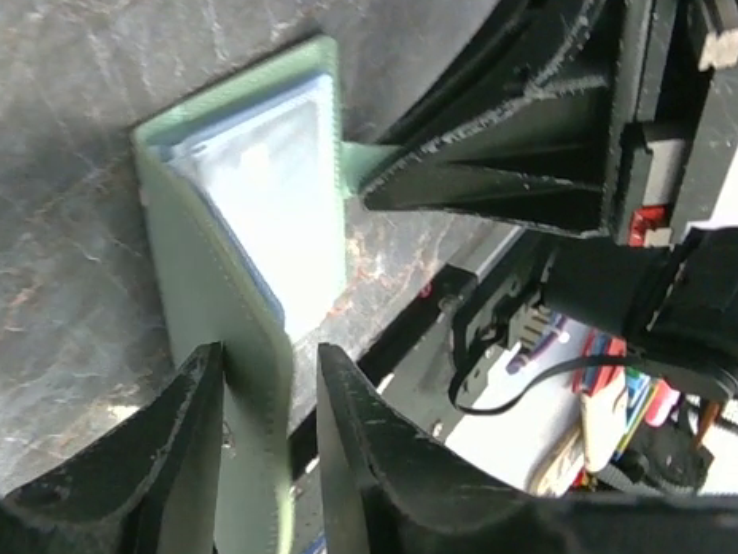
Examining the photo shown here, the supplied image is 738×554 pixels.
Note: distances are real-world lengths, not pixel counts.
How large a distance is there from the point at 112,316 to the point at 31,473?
5.0 cm

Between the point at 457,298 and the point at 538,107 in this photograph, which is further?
the point at 457,298

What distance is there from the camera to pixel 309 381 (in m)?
0.290

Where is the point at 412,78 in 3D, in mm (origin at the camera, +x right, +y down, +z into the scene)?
(16, -74, 263)

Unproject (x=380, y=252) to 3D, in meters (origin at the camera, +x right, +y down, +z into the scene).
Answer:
(0.004, -0.010, 0.295)

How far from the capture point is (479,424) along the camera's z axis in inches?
19.47

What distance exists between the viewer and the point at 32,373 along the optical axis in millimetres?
170

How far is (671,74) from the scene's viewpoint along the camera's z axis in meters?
0.178

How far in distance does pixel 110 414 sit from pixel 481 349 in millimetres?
251

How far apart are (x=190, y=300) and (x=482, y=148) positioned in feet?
0.337

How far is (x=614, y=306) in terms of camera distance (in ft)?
1.347

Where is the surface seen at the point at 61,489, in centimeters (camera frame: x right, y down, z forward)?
(-3.3, 2.3, 6.9)

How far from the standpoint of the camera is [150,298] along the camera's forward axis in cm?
19.5

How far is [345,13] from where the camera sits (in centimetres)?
21.7

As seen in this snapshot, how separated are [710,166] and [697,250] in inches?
9.06

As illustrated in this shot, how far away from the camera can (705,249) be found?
1.277ft

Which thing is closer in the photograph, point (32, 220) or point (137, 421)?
point (137, 421)

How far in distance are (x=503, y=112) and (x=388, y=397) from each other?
0.660ft

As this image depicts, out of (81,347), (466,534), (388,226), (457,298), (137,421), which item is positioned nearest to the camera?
(466,534)

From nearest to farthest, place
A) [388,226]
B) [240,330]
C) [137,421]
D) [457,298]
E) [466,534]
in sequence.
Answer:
[466,534], [137,421], [240,330], [388,226], [457,298]

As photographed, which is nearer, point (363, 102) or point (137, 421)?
point (137, 421)

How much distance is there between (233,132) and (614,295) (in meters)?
0.286

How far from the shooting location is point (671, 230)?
20.9 cm
